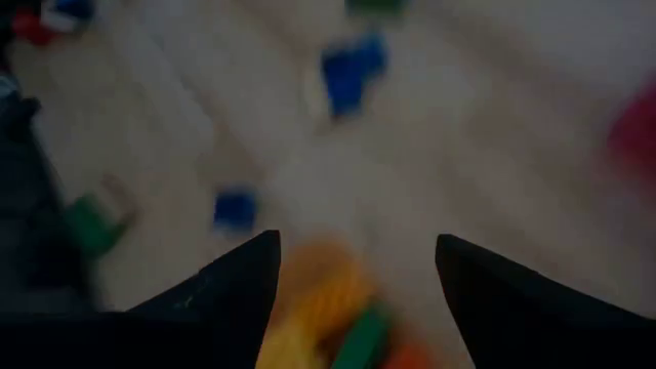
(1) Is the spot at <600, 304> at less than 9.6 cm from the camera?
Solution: yes
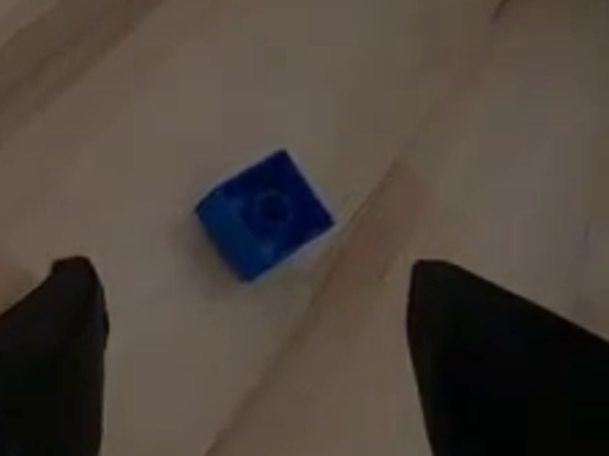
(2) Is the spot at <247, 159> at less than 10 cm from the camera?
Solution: no
